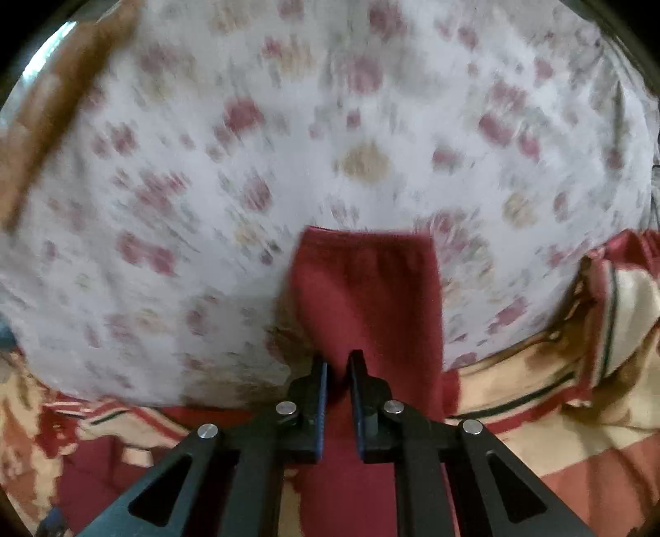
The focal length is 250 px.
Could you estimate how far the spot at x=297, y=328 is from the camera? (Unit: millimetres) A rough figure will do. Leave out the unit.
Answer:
150
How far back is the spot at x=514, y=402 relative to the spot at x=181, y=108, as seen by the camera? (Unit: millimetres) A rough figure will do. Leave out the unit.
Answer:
32
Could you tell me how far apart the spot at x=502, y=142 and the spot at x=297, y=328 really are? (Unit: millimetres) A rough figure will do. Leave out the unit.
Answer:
178
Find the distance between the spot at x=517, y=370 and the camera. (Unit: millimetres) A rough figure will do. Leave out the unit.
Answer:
150
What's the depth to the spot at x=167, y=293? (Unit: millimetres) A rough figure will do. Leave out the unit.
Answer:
147
